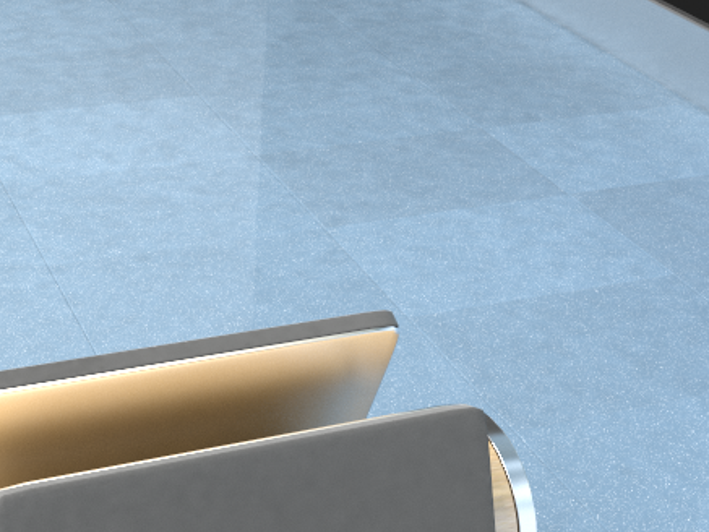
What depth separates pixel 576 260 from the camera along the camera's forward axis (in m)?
3.72

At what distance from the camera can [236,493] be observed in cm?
132

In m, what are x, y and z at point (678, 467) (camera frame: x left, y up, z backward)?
(-0.65, -0.41, -2.93)

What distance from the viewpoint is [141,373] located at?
1.45 metres

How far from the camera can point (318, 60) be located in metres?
4.90

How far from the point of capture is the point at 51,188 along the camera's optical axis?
387 cm

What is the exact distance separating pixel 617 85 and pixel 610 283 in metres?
1.43

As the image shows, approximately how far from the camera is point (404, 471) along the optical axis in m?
1.39

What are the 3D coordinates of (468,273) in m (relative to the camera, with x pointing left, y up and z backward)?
(-0.28, -0.02, -3.61)

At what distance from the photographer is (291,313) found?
3.36 meters

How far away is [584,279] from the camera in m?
3.62

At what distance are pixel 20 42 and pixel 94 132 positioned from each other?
826 millimetres

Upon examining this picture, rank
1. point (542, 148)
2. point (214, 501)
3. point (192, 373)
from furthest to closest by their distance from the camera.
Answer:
point (542, 148), point (192, 373), point (214, 501)

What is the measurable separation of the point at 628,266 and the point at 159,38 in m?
2.05

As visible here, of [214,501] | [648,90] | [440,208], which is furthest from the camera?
[648,90]

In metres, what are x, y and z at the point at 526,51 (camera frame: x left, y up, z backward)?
(-0.59, 0.75, -5.12)

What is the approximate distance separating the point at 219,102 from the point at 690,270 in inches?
62.2

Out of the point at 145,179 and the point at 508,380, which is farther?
the point at 145,179

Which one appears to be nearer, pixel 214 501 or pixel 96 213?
pixel 214 501

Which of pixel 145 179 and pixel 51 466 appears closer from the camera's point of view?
pixel 51 466

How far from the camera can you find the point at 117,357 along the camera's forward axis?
1452mm

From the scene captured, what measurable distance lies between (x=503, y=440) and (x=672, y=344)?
189cm

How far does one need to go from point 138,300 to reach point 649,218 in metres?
1.45
